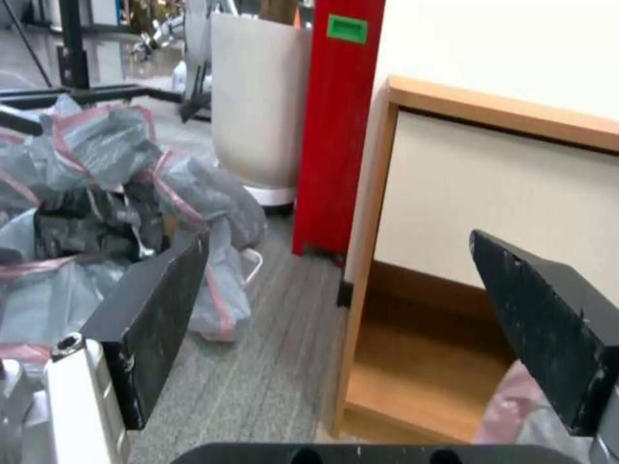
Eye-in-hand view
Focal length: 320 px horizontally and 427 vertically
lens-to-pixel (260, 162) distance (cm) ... 99.3
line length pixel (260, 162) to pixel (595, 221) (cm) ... 81.7
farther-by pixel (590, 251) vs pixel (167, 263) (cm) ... 26.0
